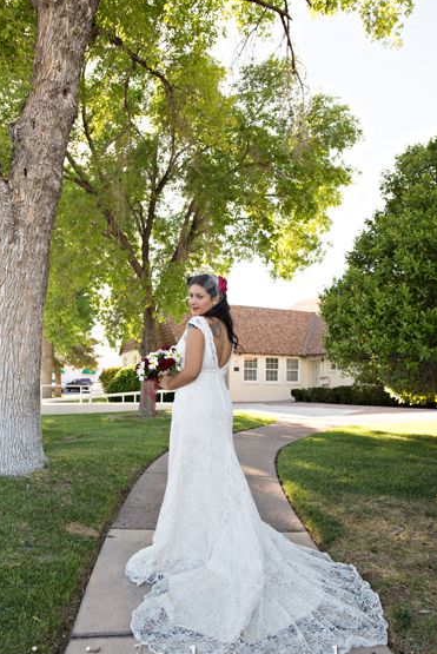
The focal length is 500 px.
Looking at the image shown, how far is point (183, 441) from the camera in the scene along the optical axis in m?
3.93

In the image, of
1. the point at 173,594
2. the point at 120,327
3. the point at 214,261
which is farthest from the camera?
the point at 120,327

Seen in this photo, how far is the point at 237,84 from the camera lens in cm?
1469

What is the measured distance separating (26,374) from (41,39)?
4.30 meters

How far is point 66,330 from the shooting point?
29926 mm

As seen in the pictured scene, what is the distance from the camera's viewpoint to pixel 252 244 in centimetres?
1614

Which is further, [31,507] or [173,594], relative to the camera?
[31,507]

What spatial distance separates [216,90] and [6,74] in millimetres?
4638

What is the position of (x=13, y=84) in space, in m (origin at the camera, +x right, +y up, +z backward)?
(-3.99, 4.71, -9.85)

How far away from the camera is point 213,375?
392cm

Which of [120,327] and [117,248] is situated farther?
[120,327]

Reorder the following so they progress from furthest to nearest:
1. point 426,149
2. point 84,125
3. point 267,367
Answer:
point 267,367 > point 84,125 > point 426,149

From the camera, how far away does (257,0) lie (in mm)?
9269

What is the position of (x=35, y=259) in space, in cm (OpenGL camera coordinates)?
(-230, 84, -631)

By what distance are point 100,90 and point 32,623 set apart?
517 inches

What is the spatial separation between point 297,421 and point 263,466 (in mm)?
9161

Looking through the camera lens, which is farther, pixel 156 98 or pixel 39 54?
pixel 156 98

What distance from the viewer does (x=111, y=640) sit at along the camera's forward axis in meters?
2.89

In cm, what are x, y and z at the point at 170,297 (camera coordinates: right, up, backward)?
(-147, 89, -1530)

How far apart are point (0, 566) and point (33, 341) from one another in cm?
306

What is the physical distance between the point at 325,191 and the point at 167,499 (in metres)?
14.0

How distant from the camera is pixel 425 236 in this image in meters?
6.61

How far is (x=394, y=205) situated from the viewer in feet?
26.1
